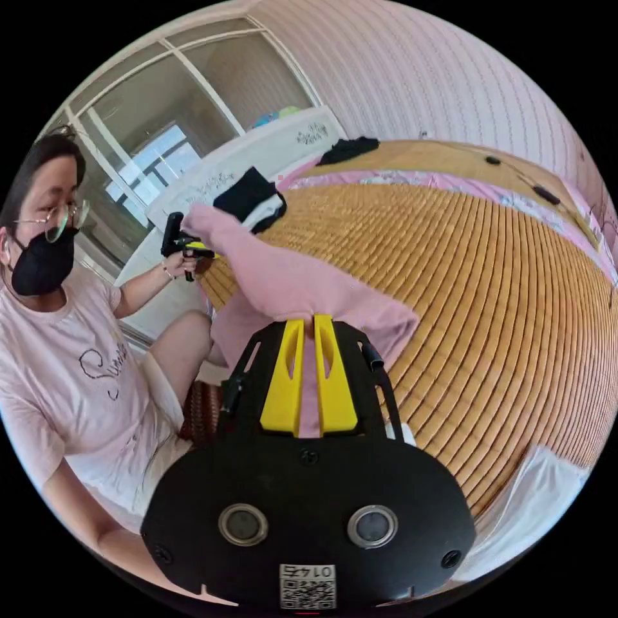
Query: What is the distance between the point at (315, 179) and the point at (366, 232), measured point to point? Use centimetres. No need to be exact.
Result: Looks like 88 cm.
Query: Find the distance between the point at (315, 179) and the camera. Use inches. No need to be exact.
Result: About 42 in from the camera.
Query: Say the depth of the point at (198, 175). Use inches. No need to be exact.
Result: Estimated at 38 in.
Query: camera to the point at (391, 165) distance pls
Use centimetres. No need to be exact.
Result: It's about 78 cm away.
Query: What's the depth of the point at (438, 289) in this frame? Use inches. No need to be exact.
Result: Close to 13 in.
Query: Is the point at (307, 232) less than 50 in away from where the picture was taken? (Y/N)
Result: Y.
